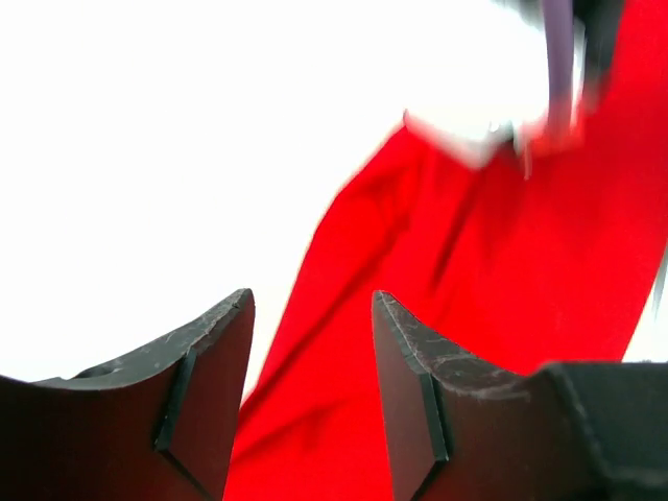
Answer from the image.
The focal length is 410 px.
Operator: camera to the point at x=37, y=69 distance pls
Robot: About 15.3 in from the camera.
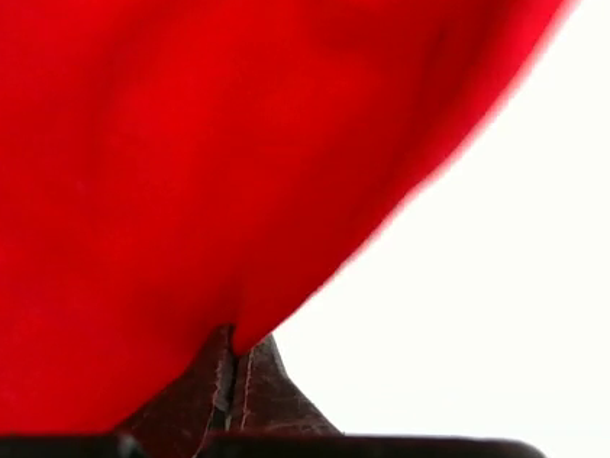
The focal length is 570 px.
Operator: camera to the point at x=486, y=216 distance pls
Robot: About 6.9 in from the camera.
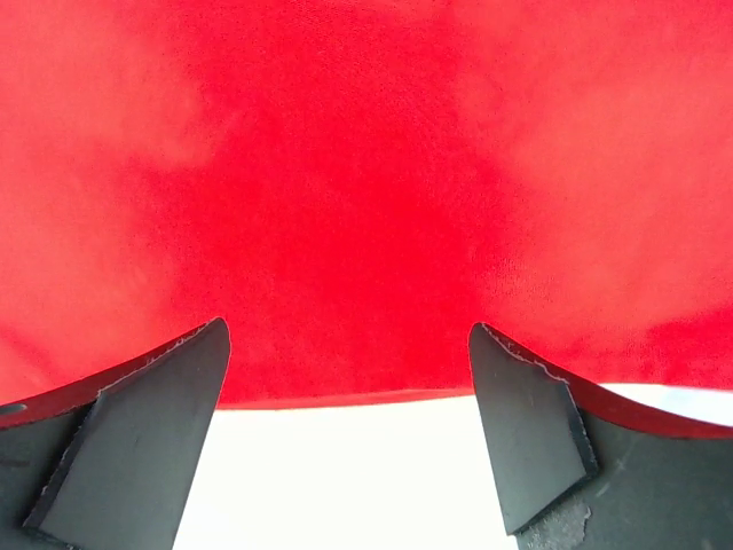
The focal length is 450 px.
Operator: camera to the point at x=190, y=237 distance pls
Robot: About 7.5 in from the camera.
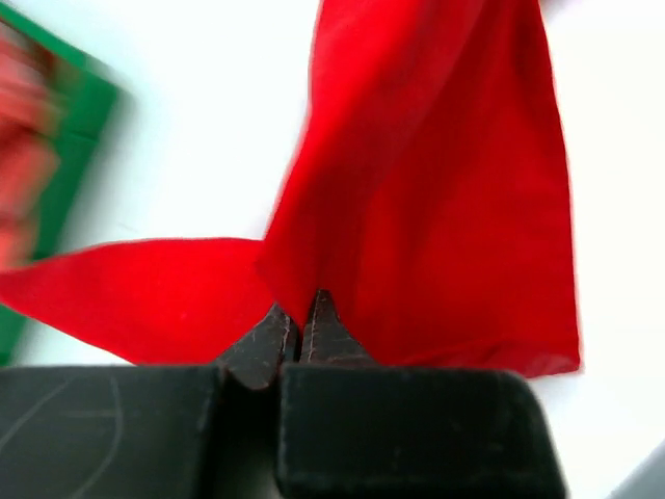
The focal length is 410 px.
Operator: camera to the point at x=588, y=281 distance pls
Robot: About 9.3 in from the camera.
